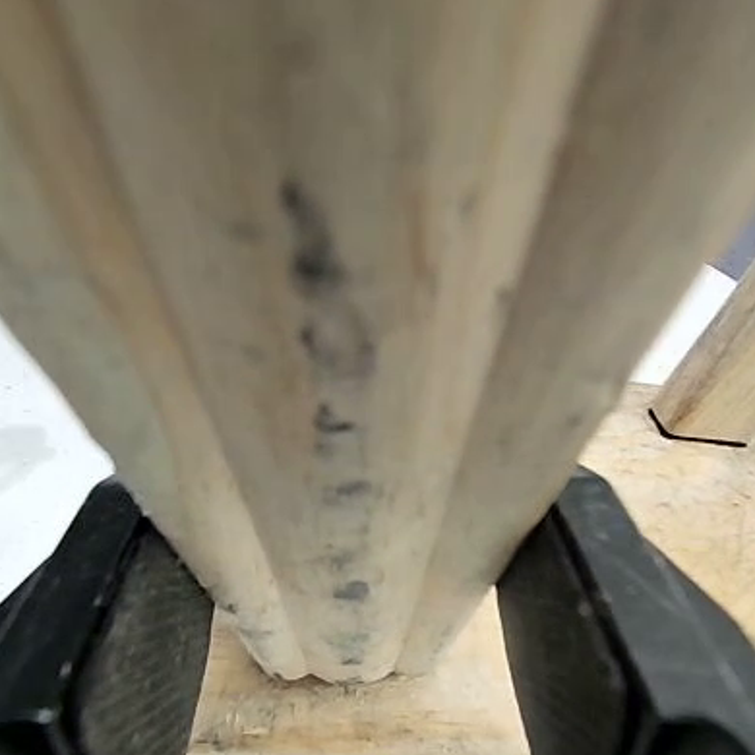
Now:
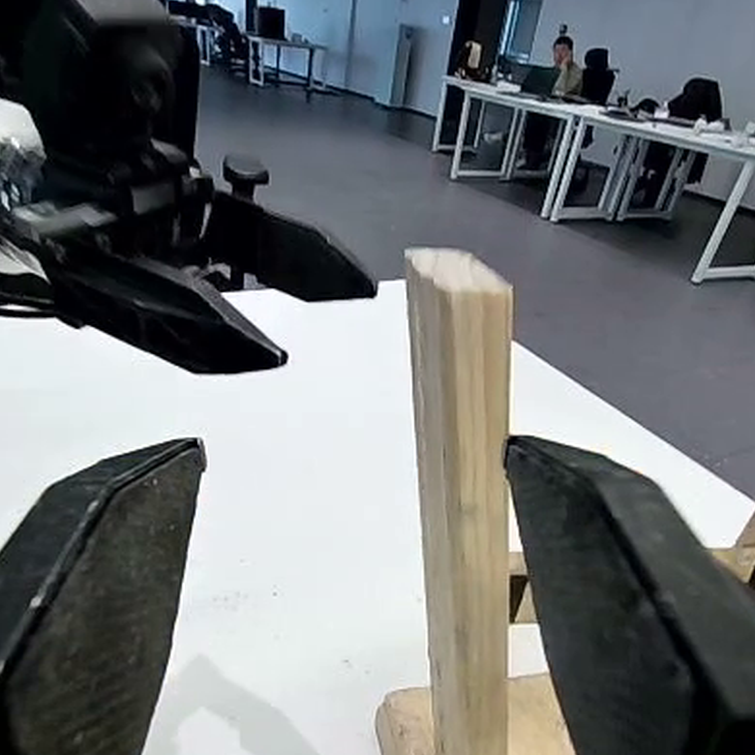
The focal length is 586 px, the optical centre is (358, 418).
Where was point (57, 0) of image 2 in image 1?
out of view
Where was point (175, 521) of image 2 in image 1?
on the gripper
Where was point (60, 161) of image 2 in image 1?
out of view
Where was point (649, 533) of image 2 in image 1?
on the gripper
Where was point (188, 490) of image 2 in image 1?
on the gripper
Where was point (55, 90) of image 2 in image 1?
out of view
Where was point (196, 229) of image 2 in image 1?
out of view
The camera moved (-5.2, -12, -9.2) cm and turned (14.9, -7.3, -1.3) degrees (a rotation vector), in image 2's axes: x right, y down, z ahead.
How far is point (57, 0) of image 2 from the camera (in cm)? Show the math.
Match in image 1: out of view, so can't triangulate
Depth ≈ 17.6 cm
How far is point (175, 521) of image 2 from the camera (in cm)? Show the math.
Match in image 1: it moves with the camera, so can't triangulate
Depth ≈ 9.0 cm
